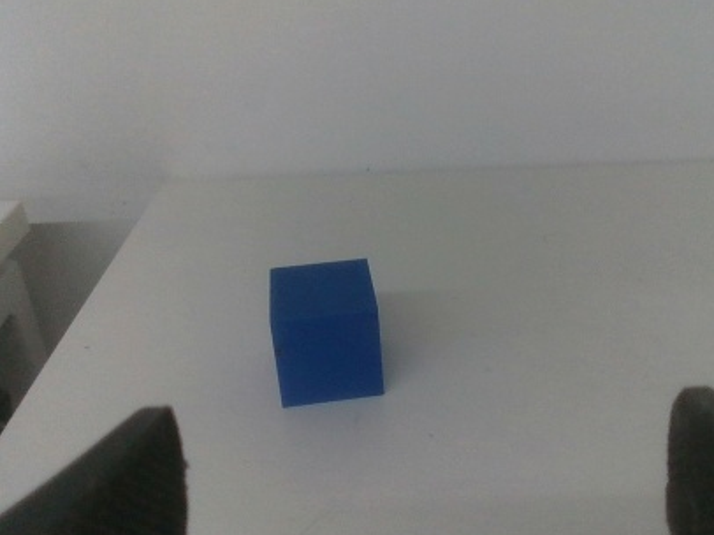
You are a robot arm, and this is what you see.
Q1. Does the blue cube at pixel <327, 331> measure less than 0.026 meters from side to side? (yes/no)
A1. no

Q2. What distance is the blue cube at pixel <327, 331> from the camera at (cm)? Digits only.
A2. 36.1

